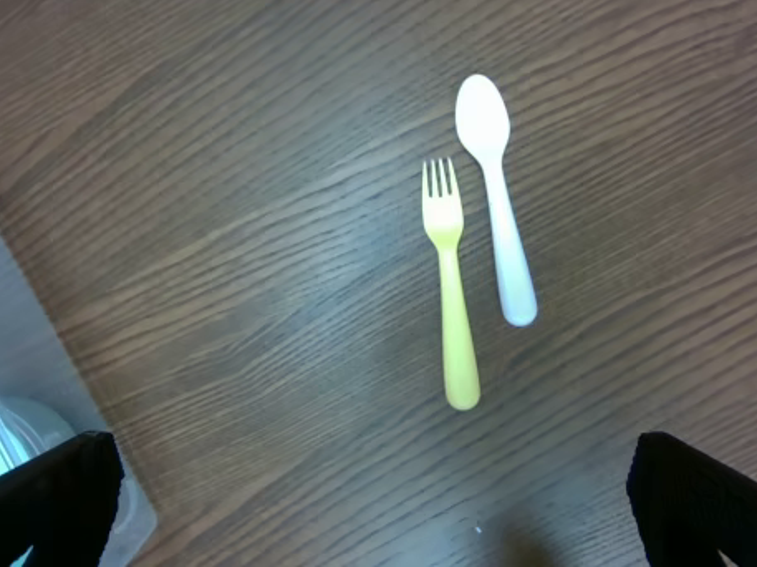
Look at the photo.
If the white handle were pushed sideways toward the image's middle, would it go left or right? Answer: left
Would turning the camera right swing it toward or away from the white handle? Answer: toward
